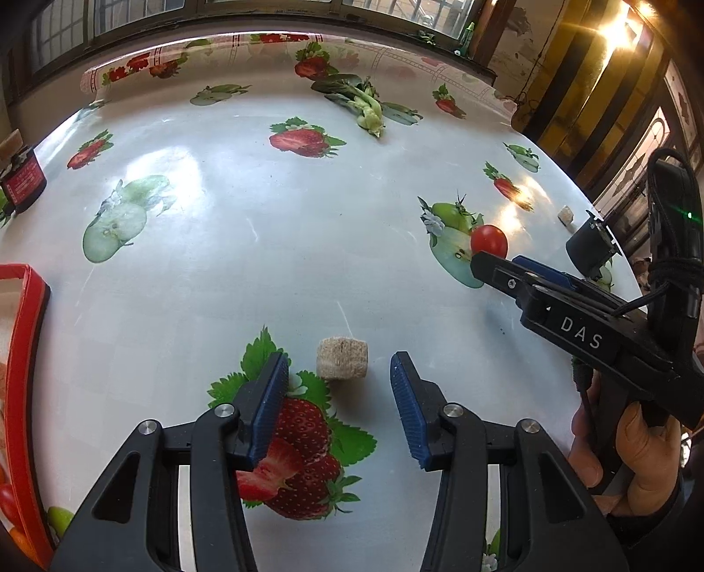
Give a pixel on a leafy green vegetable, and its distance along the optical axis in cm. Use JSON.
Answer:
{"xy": [363, 104], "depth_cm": 27.4}

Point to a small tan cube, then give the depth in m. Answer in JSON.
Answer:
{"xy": [342, 359], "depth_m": 0.111}

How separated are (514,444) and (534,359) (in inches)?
5.32

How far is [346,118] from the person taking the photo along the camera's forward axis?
0.285 meters

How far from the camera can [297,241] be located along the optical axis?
0.551ft

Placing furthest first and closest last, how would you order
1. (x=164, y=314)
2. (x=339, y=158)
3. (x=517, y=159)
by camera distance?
(x=517, y=159) → (x=339, y=158) → (x=164, y=314)

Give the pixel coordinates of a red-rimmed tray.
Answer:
[27, 374]

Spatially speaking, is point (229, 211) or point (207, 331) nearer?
point (207, 331)

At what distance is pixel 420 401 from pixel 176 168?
242 mm

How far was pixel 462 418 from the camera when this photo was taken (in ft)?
0.234

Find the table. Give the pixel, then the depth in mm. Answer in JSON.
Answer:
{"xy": [247, 247], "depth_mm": 158}

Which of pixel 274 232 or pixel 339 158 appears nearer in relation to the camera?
pixel 274 232

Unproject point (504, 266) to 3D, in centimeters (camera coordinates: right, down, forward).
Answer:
(10.0, -1.3, 14.1)

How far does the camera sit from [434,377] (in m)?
0.139

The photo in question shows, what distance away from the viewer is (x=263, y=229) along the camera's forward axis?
0.551 feet

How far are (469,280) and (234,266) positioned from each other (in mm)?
160

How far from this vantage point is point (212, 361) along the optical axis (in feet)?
0.393

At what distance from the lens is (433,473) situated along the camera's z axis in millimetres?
110

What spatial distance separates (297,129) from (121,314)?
0.781ft

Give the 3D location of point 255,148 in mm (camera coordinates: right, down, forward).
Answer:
(-76, -128, 216)

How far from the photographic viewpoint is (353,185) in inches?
8.27
